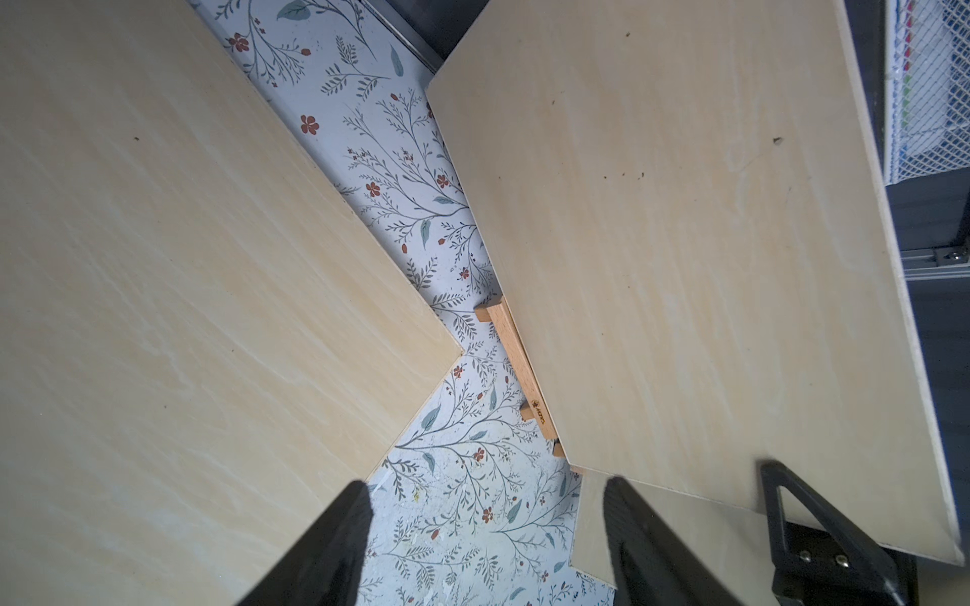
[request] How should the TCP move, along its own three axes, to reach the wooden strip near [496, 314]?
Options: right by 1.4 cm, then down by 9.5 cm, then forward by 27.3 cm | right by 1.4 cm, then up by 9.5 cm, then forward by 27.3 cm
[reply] right by 1.4 cm, then down by 9.5 cm, then forward by 27.3 cm
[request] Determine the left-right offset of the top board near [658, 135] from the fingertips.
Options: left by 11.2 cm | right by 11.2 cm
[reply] right by 11.2 cm
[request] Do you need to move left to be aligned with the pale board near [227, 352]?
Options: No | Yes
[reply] Yes
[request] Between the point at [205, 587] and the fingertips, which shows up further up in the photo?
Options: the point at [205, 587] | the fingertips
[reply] the fingertips
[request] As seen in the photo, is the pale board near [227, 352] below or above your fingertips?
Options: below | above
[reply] above
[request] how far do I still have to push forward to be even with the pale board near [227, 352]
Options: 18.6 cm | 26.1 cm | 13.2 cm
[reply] 13.2 cm
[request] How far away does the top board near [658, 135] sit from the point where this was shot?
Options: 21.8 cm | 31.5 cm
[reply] 21.8 cm
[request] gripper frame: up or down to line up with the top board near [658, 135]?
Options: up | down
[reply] up
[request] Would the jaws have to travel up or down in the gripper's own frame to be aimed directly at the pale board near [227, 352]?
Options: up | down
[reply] down
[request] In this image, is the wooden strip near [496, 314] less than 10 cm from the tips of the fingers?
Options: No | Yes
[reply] No
